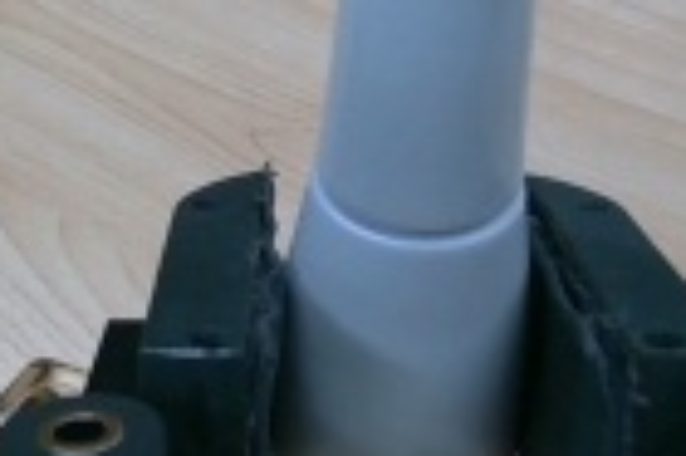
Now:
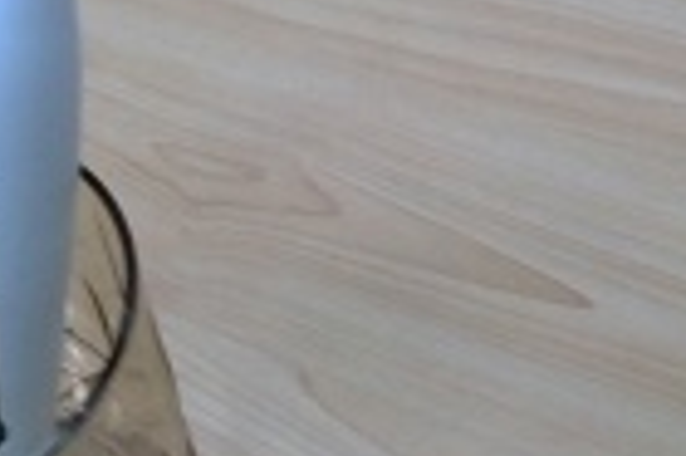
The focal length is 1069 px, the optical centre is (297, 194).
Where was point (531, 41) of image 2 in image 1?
out of view
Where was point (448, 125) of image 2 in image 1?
out of view
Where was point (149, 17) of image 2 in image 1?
hidden
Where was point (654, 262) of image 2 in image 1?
out of view
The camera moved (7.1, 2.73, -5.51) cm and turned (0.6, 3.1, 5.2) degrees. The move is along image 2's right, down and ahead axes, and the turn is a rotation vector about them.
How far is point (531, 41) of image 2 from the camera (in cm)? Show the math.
Match in image 1: out of view, so can't triangulate
Depth ≈ 33.0 cm
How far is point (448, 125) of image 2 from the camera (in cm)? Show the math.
Match in image 1: out of view, so can't triangulate
Depth ≈ 31.1 cm
